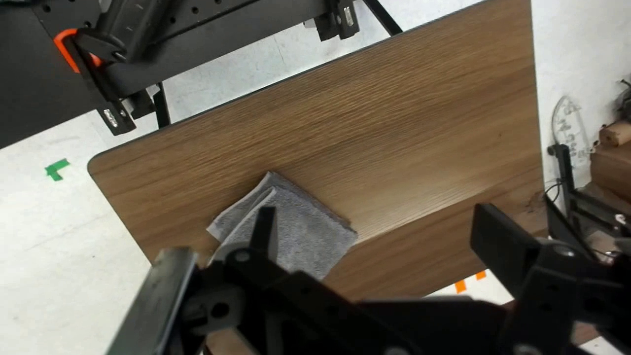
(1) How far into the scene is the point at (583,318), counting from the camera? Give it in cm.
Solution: 11.3 centimeters, roughly.
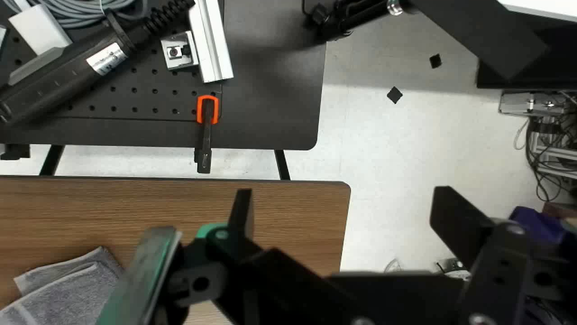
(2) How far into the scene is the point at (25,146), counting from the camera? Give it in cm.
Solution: 45.8 centimeters, roughly.
